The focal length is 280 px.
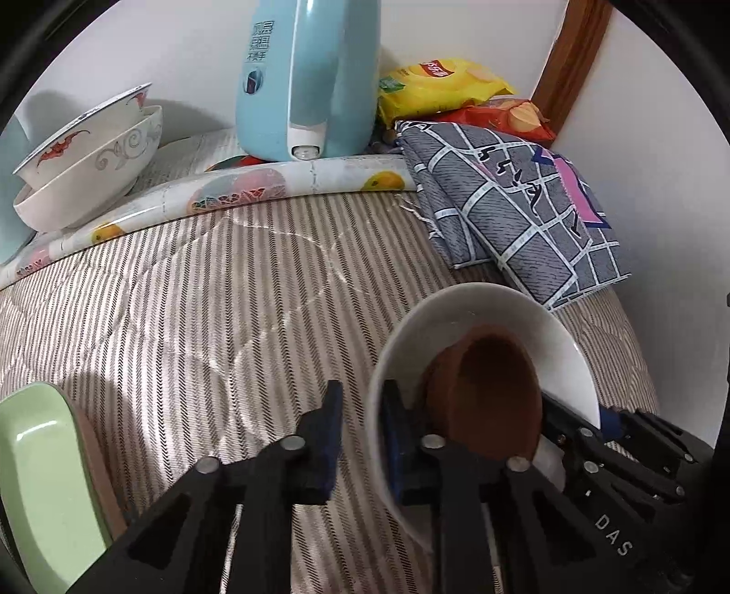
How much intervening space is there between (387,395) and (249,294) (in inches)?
4.50

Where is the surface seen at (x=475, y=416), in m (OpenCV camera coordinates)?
(0.054, 0.046, 0.118)

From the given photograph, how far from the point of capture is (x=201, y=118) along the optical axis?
0.848 feet

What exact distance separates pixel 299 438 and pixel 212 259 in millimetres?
153

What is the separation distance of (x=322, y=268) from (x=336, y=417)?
11.7cm

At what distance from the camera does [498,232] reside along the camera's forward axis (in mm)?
165

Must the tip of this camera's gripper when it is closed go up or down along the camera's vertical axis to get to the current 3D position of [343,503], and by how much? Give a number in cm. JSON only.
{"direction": "down", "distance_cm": 5.9}

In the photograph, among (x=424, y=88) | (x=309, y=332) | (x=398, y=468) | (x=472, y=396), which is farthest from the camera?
(x=424, y=88)

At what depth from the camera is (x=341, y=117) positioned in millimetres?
199

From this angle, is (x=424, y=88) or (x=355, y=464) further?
(x=424, y=88)

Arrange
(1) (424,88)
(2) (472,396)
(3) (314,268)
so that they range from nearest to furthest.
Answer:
(2) (472,396), (3) (314,268), (1) (424,88)

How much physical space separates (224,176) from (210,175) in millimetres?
14

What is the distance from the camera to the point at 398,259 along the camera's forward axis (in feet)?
0.662

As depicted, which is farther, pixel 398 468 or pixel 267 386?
pixel 267 386

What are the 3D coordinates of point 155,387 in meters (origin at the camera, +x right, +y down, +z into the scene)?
(-0.120, 0.041, 0.128)

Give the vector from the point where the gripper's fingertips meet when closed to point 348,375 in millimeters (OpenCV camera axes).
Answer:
(-7, -2, 23)

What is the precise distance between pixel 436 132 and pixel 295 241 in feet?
0.469

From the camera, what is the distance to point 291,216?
0.207 meters

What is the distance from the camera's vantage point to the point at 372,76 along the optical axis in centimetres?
19.2

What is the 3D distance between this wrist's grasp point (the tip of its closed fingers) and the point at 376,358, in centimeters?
3.5

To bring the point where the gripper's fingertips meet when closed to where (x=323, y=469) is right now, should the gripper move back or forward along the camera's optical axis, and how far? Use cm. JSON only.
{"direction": "back", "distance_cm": 6.2}

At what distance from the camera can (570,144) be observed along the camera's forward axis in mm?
337

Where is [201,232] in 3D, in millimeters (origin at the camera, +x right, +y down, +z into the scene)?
(-124, -66, 187)

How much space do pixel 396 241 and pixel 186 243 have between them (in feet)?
0.539

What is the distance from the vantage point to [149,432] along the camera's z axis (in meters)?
0.115

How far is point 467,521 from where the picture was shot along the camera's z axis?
0.047 meters
